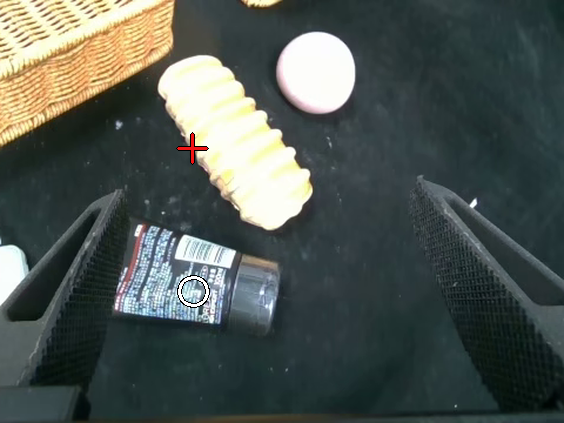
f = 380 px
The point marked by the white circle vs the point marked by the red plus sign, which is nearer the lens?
The point marked by the white circle.
